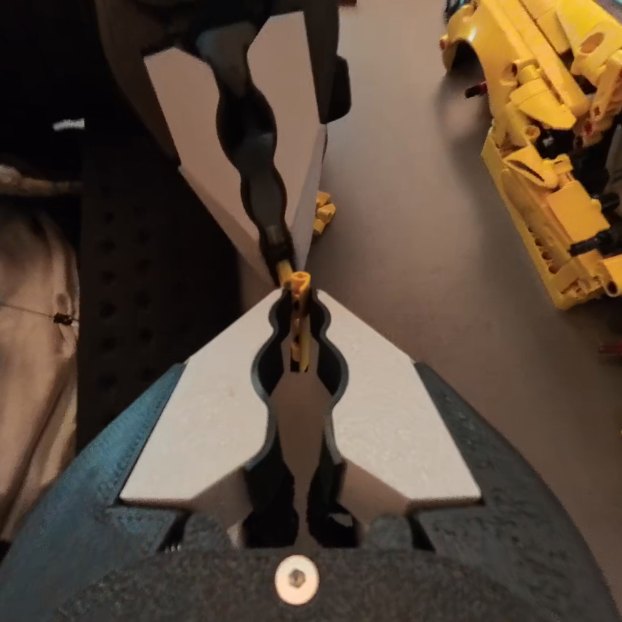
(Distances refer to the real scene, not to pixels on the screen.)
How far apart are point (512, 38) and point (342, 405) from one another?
201mm

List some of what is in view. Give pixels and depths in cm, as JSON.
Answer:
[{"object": "dark perforated strip", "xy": [153, 274], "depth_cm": 21.3}]

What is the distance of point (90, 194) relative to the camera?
0.24 m

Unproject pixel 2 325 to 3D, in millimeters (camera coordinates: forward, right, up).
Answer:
(224, -197, -11)

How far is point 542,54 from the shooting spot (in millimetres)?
175

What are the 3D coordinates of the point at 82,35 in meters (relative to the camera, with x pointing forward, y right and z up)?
(0.215, -0.132, 0.157)

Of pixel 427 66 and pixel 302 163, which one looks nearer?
pixel 302 163

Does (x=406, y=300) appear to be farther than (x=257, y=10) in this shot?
Yes

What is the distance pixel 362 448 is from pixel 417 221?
6.70 inches

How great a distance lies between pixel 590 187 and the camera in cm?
17.9

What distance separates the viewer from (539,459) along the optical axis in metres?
0.16

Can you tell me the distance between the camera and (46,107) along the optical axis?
0.842 ft

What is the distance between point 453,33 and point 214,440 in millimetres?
245

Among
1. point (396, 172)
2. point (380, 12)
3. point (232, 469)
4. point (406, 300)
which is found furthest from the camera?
point (380, 12)

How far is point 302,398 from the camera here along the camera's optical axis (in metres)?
0.19

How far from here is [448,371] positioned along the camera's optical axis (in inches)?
7.18

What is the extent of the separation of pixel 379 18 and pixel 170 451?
12.58 inches

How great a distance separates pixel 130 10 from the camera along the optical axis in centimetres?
14.4
